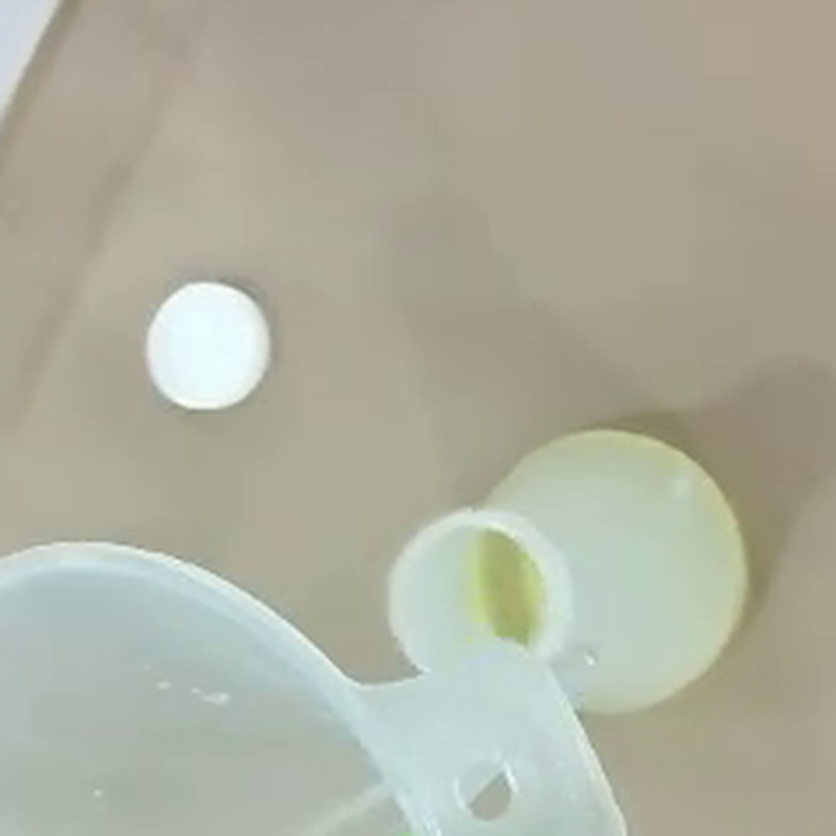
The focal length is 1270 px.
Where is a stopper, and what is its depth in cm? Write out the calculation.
Location: (211, 348)
Edge pixels: (208, 281), (208, 411)
Size in pixels = 411 - 281 = 130 px
True size ≈ 5.6 cm
Distance from the camera = focal length · true size / size in pixels = 1270 · 5.6 / 130 = 54.7 cm
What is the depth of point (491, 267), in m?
0.487
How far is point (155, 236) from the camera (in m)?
0.540
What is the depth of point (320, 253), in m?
0.513
